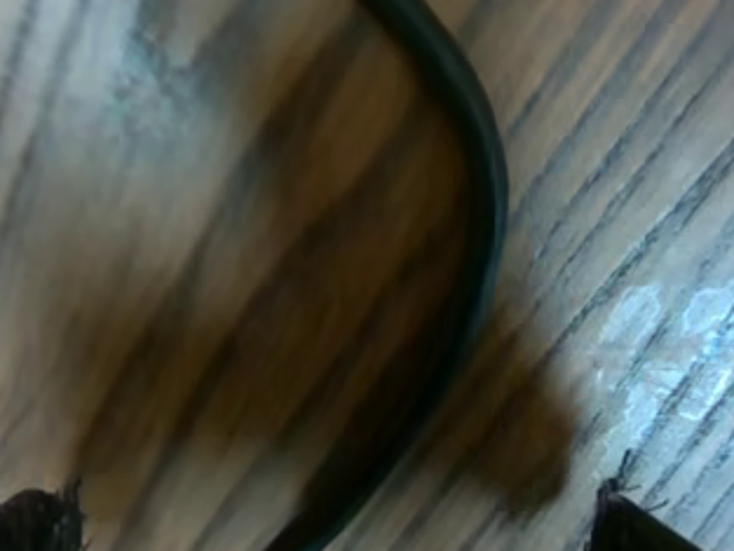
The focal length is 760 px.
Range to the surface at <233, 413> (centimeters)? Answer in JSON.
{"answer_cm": 10.1}
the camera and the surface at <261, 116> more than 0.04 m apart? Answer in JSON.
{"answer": true}
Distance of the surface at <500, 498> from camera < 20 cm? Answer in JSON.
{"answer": true}
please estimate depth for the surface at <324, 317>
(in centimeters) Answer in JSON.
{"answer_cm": 9.6}
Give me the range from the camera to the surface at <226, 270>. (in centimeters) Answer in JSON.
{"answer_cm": 9.4}
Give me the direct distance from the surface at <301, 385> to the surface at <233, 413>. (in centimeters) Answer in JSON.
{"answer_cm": 1.0}
